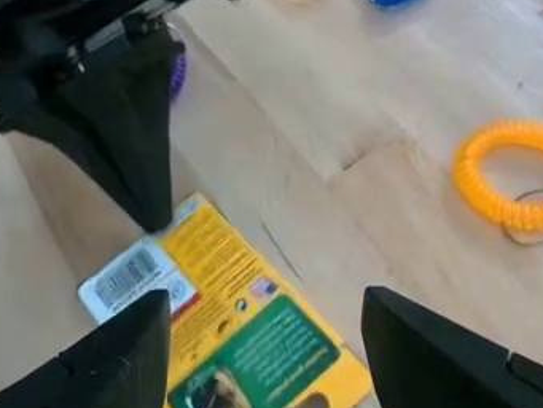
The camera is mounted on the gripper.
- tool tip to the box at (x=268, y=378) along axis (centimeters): 6.9
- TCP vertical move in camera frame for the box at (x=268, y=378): down
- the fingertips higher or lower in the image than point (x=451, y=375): higher
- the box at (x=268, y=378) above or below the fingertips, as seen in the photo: below
